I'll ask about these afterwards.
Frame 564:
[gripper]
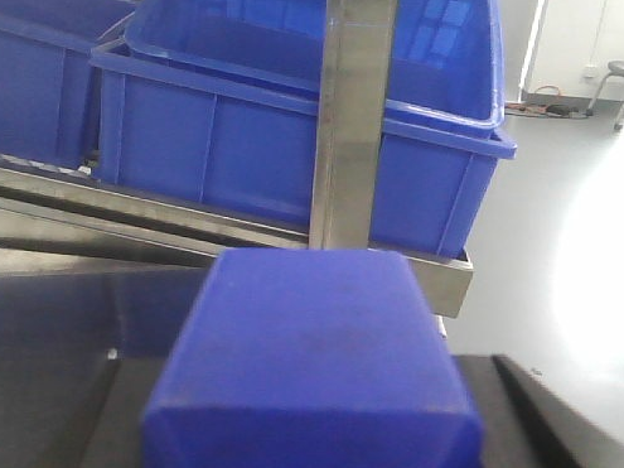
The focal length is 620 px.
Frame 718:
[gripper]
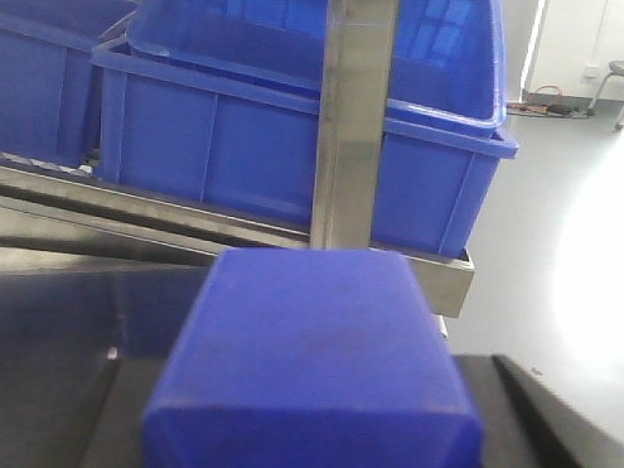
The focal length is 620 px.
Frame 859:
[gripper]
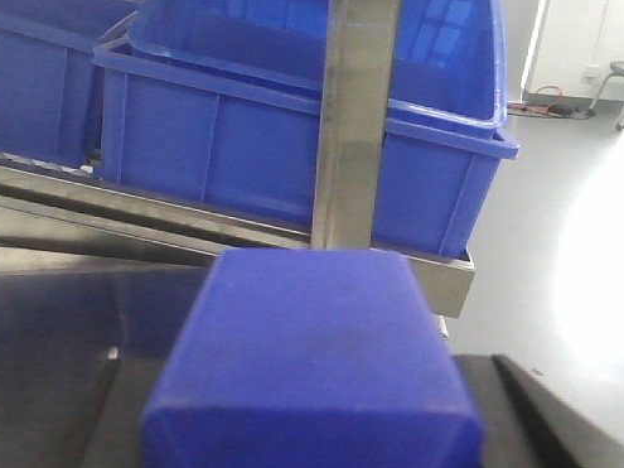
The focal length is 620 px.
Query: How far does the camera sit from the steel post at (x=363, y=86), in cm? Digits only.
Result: 57.8
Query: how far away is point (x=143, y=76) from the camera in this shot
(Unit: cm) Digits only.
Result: 66.0
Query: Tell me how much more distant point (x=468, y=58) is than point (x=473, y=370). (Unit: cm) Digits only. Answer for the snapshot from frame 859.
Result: 74.7
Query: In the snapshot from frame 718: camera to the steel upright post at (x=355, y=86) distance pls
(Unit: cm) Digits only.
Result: 57.8
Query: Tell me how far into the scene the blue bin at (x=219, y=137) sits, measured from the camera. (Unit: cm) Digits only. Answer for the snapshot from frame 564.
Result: 68.5
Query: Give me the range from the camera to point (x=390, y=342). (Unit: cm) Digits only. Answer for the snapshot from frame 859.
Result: 10.1
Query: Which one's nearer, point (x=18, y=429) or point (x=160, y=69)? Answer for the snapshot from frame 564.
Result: point (x=18, y=429)
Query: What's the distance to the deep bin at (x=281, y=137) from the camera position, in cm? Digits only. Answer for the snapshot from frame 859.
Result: 68.0
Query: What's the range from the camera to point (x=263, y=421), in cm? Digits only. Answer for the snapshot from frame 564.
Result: 7.5
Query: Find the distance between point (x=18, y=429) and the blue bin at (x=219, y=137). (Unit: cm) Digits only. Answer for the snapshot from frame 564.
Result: 36.6
